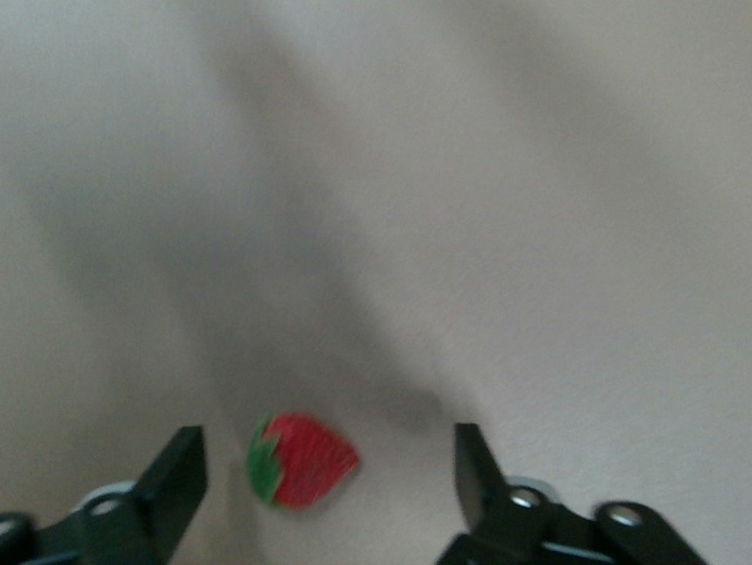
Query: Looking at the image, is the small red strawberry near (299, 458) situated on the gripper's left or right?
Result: Hmm, left.
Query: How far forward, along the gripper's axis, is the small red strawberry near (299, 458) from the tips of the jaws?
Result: Something like 1.0 centimeters.
